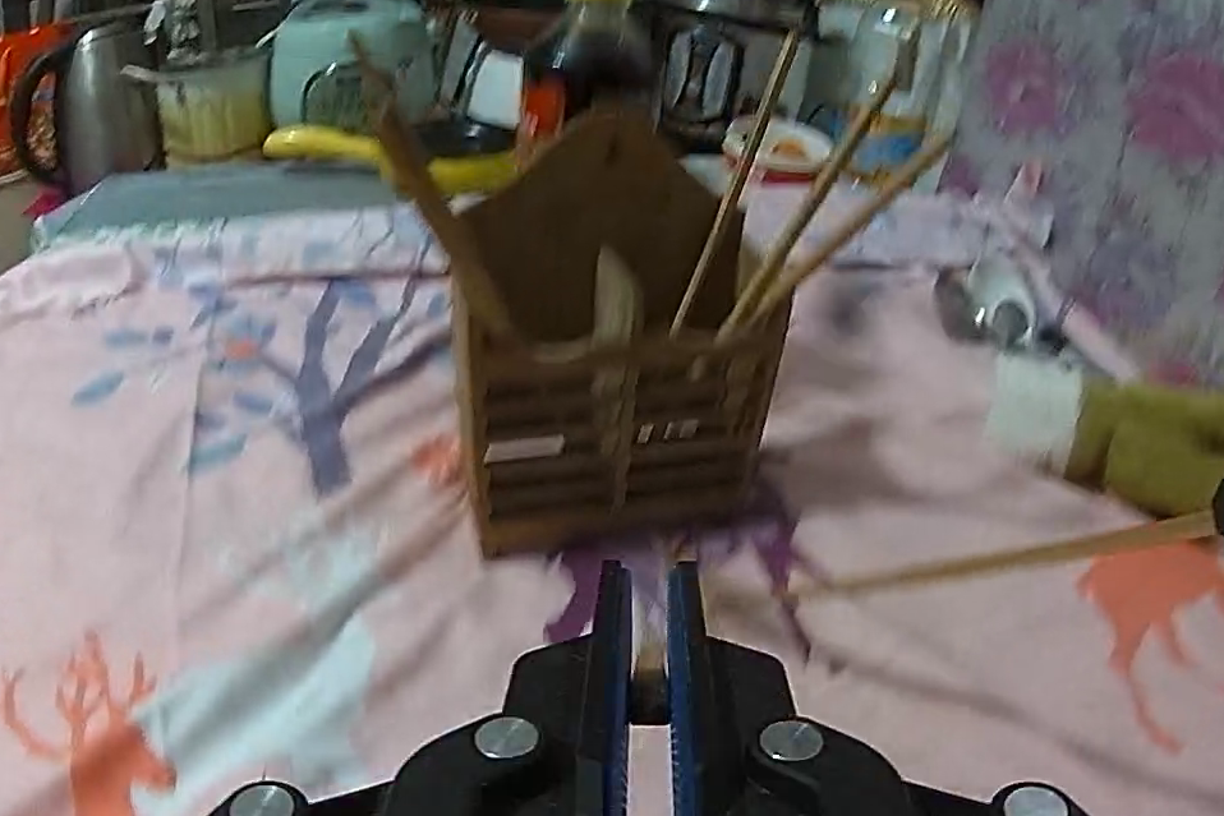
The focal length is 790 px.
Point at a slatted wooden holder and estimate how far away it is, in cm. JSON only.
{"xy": [598, 420], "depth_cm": 35.0}
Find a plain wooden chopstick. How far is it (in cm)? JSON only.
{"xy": [1011, 558], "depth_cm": 39.5}
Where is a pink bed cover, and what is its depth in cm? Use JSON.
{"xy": [151, 553], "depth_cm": 33.1}
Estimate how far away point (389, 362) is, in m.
0.493
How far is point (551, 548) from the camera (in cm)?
37.5
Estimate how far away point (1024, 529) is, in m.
0.417
